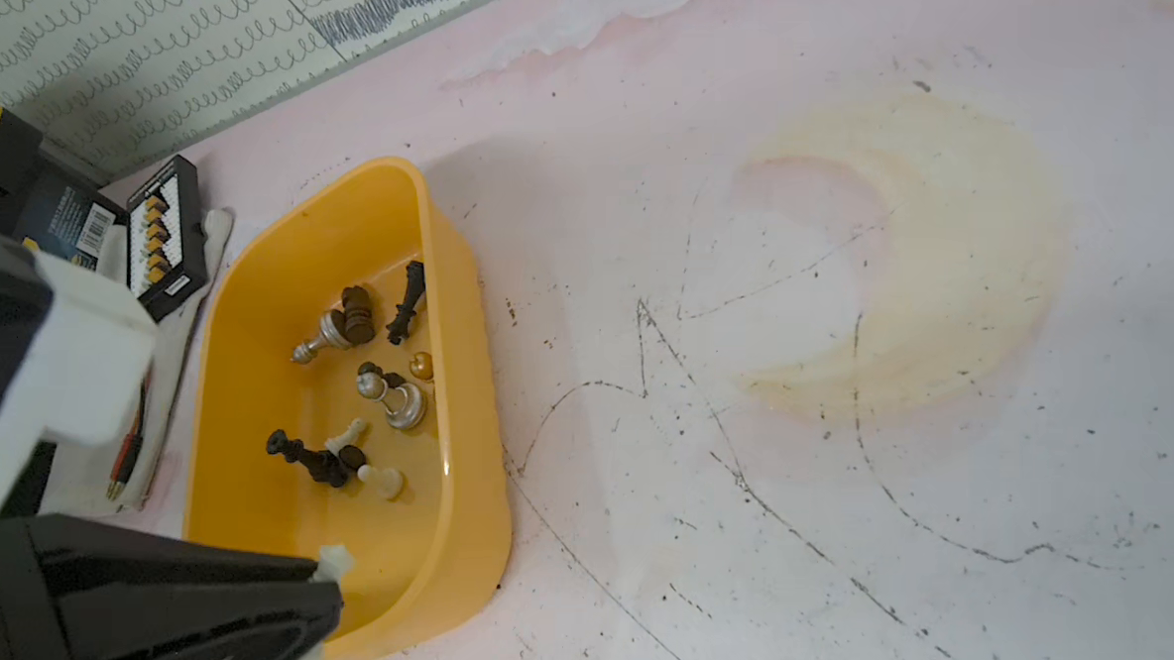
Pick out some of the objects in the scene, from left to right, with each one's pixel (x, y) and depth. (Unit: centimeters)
- black chess piece: [323, 467]; 38.2 cm
- black chess piece: [356, 302]; 41.3 cm

